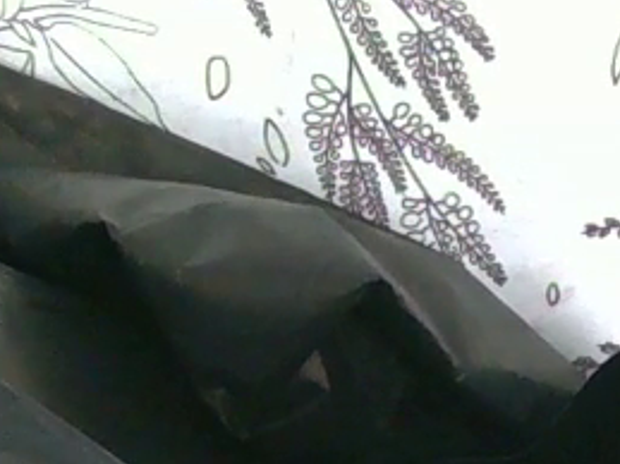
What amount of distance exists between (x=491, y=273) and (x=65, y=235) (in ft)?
0.179

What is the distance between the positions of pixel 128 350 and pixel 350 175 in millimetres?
38

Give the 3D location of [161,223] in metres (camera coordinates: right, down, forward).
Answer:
(-0.018, -0.001, 0.132)

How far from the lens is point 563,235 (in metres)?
0.124

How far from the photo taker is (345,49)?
0.122 meters

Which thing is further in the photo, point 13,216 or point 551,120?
point 13,216

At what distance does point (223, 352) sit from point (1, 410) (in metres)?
0.051

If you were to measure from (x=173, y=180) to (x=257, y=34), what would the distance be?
0.89 inches

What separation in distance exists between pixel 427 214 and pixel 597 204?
0.83 inches

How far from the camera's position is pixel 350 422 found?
5.22 inches

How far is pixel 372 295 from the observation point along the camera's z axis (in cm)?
12.6

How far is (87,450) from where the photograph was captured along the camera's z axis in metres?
0.163

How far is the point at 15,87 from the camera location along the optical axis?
0.138m

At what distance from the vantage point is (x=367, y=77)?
0.123 m

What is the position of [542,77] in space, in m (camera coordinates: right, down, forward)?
(0.026, -0.017, 0.117)

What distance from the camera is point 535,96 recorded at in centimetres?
11.8

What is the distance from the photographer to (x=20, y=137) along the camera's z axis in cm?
13.9

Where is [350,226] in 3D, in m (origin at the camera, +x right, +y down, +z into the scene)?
(0.005, -0.001, 0.129)

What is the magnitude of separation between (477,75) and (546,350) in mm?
36
